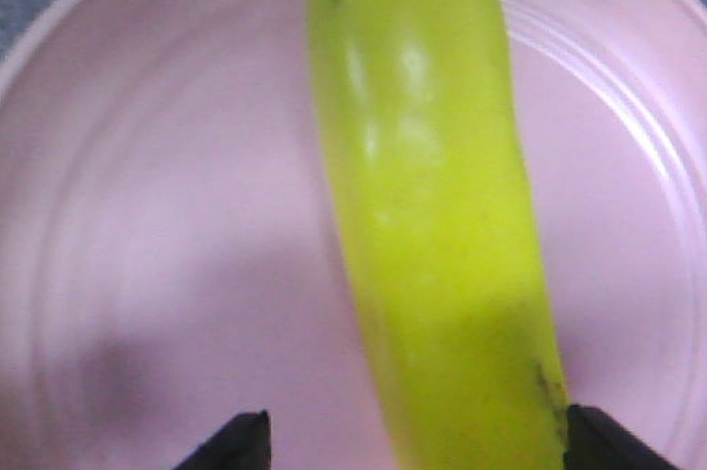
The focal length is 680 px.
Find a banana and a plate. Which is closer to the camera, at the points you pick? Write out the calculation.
Banana: pixel (410, 68), depth ≈ 11.3 cm
Plate: pixel (161, 289), depth ≈ 14.9 cm
Compare the depths: 11.3 < 14.9
Answer: banana
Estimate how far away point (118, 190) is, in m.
0.145
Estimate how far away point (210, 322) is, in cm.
15.2
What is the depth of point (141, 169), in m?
0.147
